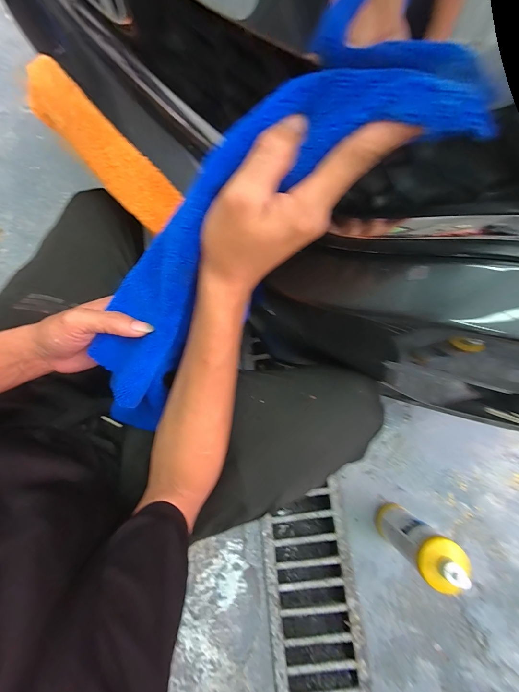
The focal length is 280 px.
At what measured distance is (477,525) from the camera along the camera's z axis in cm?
67.3

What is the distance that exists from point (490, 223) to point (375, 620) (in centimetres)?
83.3

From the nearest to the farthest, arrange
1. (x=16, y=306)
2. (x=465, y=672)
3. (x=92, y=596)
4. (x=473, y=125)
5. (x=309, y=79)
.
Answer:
(x=473, y=125) → (x=309, y=79) → (x=92, y=596) → (x=16, y=306) → (x=465, y=672)

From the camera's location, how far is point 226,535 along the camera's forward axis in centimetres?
67.9

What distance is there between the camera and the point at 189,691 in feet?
1.971

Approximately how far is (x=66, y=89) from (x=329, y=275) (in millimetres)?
416

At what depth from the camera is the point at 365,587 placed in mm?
671

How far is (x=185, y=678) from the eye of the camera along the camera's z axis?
0.608 meters

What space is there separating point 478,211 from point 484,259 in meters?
0.033

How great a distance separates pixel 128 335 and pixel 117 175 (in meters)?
0.224

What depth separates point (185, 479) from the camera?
0.303 meters

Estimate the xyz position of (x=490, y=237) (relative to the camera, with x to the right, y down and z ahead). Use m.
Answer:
(0.157, -0.074, 0.193)

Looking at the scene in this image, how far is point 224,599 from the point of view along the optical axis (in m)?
0.649

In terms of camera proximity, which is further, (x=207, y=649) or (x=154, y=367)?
(x=207, y=649)

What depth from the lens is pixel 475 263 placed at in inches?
8.05

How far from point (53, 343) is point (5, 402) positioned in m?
0.231

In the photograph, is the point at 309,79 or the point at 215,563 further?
the point at 215,563

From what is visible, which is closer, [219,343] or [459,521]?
[219,343]

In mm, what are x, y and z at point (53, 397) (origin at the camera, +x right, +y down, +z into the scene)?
(-316, 79, 435)

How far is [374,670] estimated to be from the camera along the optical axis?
65.3 centimetres

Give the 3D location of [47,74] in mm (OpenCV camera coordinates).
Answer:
(-279, -357, 373)

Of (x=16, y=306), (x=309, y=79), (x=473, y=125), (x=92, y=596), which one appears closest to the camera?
(x=473, y=125)

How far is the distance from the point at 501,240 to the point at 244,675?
3.019ft
